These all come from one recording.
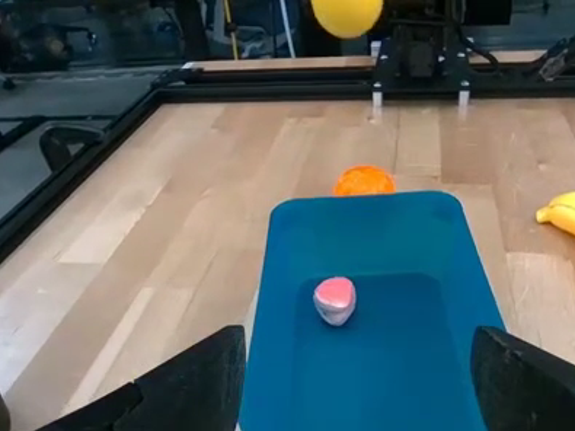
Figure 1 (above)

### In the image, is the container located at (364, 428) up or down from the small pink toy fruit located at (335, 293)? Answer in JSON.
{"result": "down"}

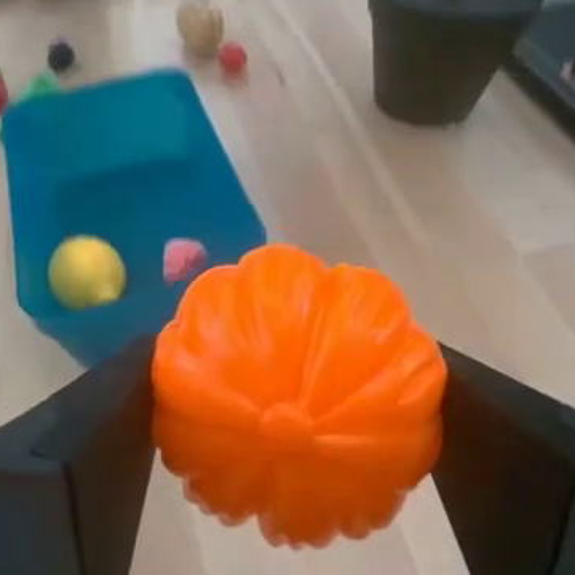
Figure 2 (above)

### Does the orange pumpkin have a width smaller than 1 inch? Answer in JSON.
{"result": false}

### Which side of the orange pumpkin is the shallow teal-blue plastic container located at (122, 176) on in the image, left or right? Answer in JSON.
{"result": "left"}

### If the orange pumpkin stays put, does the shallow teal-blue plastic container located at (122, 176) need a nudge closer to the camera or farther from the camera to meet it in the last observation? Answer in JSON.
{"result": "closer"}

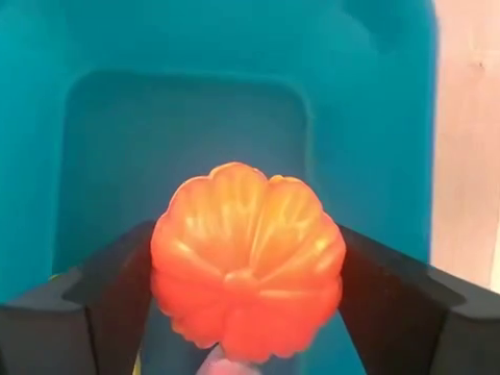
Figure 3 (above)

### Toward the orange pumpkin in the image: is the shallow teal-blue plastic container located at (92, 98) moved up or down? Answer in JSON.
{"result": "down"}

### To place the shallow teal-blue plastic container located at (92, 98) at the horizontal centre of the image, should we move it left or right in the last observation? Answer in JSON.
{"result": "right"}

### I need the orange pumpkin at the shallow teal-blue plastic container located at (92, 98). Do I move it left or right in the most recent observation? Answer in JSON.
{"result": "left"}

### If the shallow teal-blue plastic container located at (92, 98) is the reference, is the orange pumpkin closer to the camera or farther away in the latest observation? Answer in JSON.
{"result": "closer"}

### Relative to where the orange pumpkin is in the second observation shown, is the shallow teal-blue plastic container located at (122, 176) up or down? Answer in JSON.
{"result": "up"}

